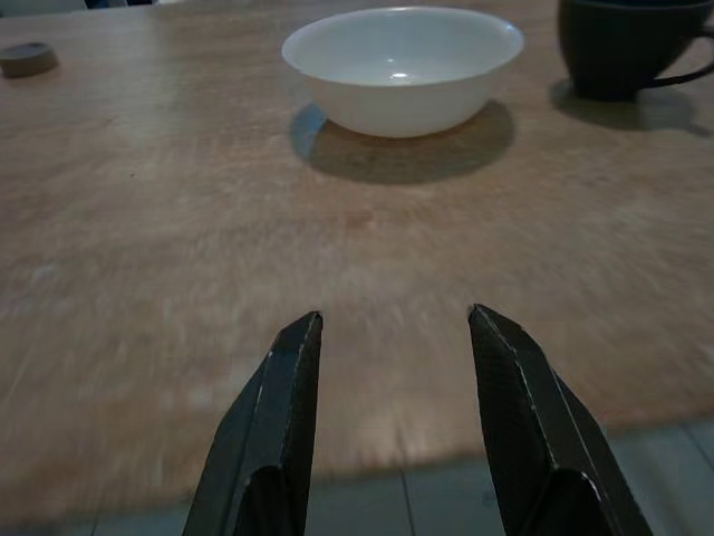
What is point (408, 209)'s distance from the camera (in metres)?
0.260

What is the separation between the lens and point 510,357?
0.082 m

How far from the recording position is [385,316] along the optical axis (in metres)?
0.201

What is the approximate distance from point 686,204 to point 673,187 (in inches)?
0.70

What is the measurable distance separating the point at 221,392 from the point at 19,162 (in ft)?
0.888

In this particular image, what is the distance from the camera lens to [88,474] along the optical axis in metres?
0.157

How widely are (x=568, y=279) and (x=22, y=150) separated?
38.2cm

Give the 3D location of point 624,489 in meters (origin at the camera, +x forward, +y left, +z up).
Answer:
(0.062, -0.036, -0.031)

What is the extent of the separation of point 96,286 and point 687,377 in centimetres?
26.4

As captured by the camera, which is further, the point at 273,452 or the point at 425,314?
the point at 425,314

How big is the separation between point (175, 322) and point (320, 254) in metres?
0.076

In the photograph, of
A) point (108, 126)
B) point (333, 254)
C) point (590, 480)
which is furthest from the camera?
point (108, 126)

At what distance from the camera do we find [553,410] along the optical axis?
0.234 ft

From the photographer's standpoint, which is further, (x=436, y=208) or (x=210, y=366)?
(x=436, y=208)

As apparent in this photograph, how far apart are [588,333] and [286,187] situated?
0.611ft

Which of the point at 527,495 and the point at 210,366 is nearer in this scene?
the point at 527,495

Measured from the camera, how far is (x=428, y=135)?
1.044ft

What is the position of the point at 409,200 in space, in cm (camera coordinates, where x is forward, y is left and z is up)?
(26.6, -2.9, 3.9)

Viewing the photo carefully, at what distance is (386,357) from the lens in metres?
0.183

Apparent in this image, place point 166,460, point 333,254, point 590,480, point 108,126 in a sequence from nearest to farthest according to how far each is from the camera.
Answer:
point 590,480 < point 166,460 < point 333,254 < point 108,126

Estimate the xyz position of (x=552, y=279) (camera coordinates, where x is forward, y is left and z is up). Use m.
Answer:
(0.213, -0.091, -0.006)

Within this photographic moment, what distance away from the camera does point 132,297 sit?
0.218 m

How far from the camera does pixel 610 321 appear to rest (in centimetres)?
19.3
